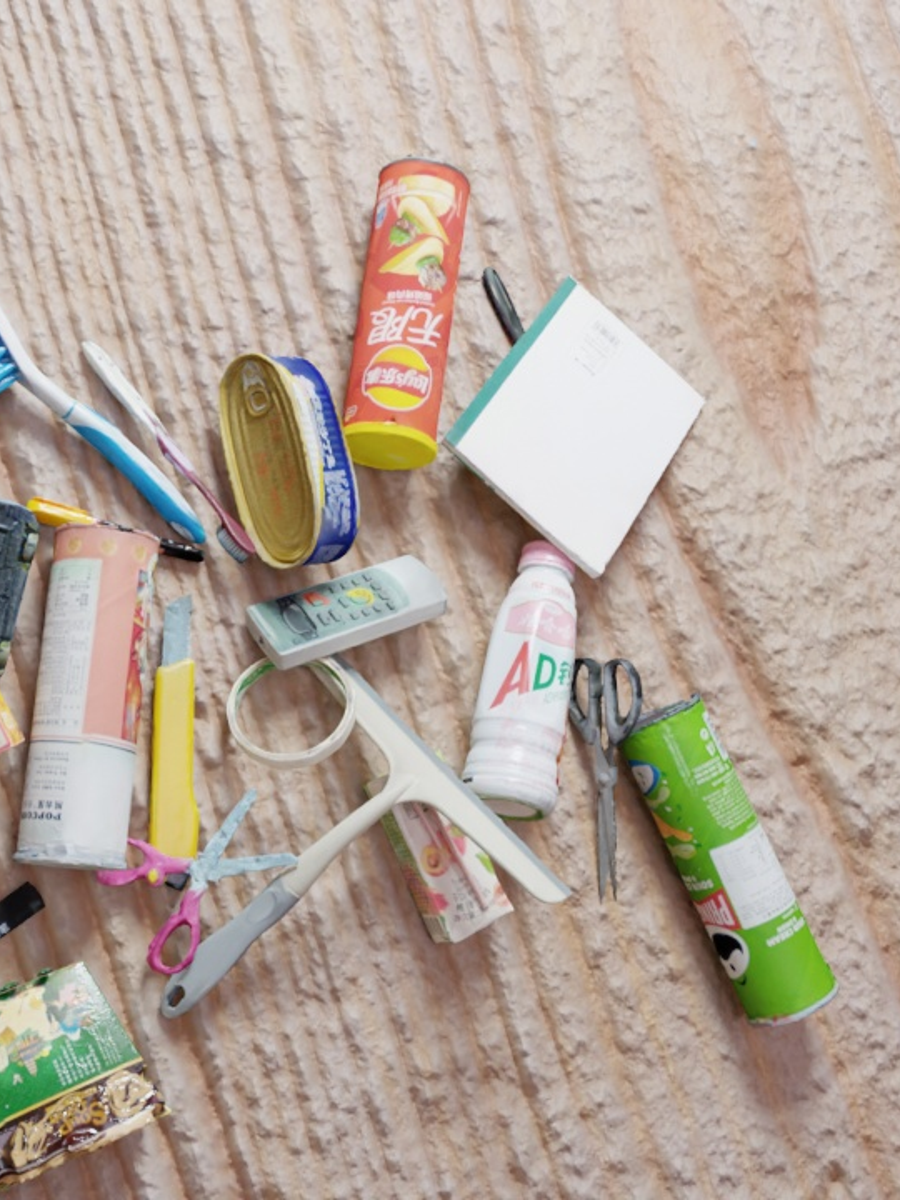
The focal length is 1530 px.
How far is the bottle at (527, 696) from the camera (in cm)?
108.0
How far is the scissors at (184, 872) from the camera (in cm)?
97.5
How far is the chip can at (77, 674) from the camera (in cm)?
97.1
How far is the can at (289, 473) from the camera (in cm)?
103.7
